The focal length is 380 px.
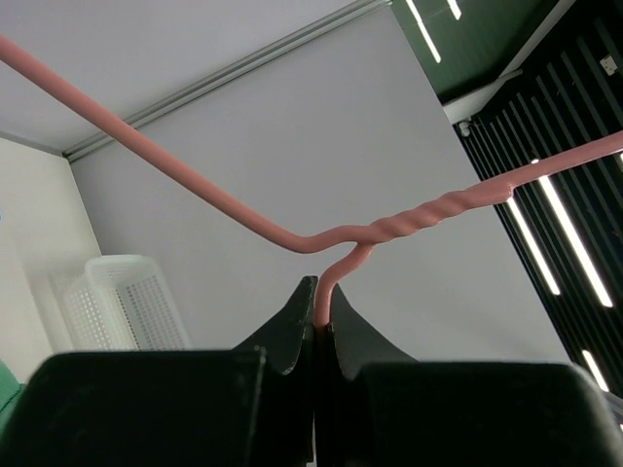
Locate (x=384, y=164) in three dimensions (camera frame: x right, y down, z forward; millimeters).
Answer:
(166, -170, 935)

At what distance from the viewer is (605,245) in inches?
97.83

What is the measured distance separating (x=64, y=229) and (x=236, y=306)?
0.440 metres

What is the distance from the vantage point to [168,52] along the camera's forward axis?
83.4 cm

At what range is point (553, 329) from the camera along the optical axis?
857 mm

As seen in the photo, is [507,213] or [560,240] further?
[507,213]

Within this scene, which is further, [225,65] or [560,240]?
[560,240]

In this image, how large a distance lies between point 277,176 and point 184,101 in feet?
1.056

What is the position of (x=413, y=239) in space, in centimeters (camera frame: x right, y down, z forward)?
(23.1, 1.3, 90.8)

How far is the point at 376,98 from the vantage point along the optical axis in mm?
945

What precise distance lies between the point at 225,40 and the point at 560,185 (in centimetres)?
262.2

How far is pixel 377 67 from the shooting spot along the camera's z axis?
3.111 ft

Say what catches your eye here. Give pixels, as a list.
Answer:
- pink wire (340, 234)

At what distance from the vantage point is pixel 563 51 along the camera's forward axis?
204.5 cm

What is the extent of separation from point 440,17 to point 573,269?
2233mm

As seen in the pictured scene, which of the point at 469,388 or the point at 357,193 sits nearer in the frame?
the point at 469,388

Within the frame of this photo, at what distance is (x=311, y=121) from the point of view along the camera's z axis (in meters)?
0.963

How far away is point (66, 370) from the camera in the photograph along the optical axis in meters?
0.033
